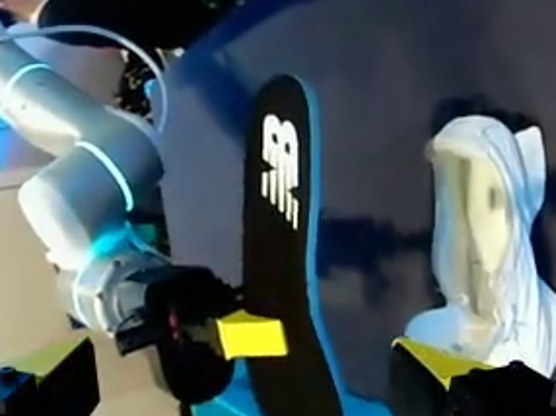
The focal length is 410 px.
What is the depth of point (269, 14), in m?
0.60
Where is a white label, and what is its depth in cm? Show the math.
Position in the image: (280, 150)
Endpoints: (279, 121), (279, 212)
Size in pixels = 212 − 121 = 91 px
Actual size ≈ 4.8 cm
Distance from the camera = focal length × actual size ÷ size in pixels = 410 × 4.8 ÷ 91 = 21.6 cm
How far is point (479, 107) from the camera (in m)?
0.35
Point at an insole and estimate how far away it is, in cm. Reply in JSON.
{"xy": [294, 385], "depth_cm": 22.0}
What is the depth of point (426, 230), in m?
0.42
